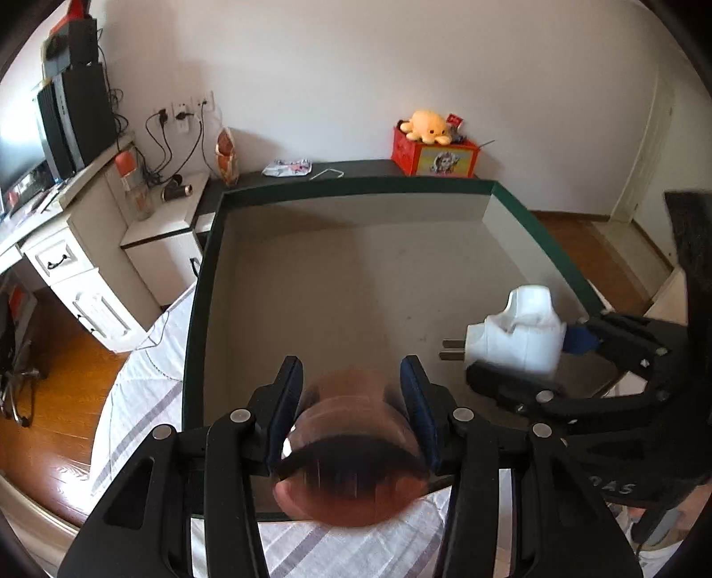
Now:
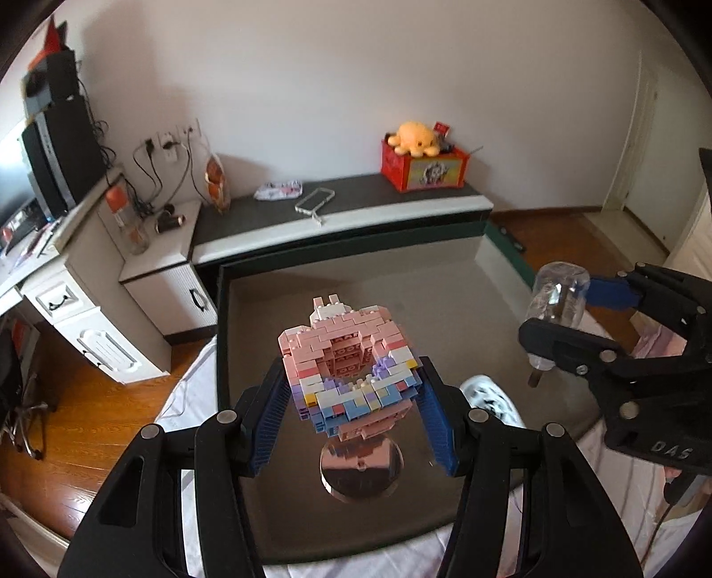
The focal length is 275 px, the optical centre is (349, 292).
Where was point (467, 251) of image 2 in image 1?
[477, 210]
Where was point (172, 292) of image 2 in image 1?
[172, 260]
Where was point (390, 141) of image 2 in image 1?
[403, 127]
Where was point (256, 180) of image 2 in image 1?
[265, 157]
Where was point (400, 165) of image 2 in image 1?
[411, 152]
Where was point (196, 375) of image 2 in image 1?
[180, 306]
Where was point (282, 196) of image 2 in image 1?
[290, 173]
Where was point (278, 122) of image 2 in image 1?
[292, 100]
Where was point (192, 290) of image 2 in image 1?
[192, 259]
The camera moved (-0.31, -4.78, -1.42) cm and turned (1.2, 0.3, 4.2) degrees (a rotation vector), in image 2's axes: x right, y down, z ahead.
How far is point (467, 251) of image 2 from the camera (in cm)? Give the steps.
Same point in image 1: (477, 210)
Lens distortion: too large to triangulate
Depth by eye: about 28.6 cm
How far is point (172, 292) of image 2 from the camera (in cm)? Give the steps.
Same point in image 1: (172, 260)
Lens distortion: too large to triangulate
Depth by eye: about 81.8 cm
